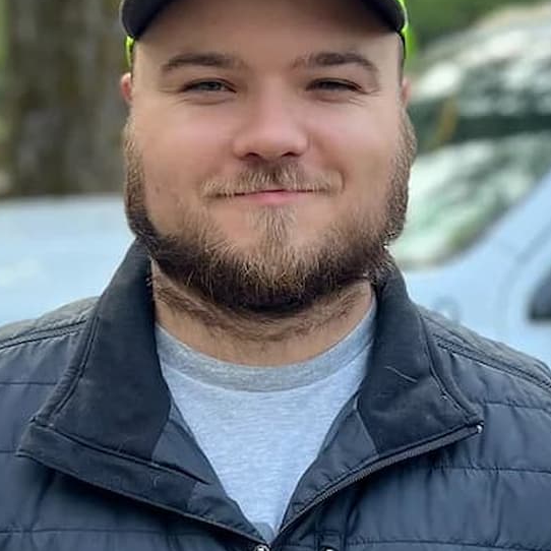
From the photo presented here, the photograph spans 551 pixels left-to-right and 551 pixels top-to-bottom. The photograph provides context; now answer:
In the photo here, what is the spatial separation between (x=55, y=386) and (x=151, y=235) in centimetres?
17

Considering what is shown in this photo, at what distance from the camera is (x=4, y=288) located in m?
3.17

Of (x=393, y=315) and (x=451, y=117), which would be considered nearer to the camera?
(x=393, y=315)

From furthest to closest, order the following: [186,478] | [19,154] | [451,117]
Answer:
[19,154]
[451,117]
[186,478]

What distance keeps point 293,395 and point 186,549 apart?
0.20m

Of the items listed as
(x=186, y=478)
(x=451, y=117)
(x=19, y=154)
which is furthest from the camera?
(x=19, y=154)

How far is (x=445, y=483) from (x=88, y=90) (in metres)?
4.45

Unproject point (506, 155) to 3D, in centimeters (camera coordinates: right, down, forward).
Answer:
(49, -25, 353)

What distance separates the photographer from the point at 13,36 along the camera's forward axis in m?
6.01

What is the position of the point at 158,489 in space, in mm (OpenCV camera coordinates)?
(-106, 193, 1505)

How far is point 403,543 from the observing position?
1530 millimetres

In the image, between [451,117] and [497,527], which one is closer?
[497,527]

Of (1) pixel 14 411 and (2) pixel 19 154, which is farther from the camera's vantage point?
(2) pixel 19 154

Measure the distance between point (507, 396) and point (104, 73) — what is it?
437cm

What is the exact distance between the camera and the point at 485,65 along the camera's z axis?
13.3 ft

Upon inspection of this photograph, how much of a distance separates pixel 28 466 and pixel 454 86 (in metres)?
2.67

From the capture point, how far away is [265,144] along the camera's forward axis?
1.53 meters

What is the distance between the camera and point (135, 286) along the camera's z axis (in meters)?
1.66

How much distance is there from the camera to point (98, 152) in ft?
19.4

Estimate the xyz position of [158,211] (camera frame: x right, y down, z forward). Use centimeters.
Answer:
(-11, -6, 158)

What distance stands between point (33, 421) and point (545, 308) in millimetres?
1726

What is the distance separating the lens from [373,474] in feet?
5.05

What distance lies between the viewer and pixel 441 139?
12.7 feet
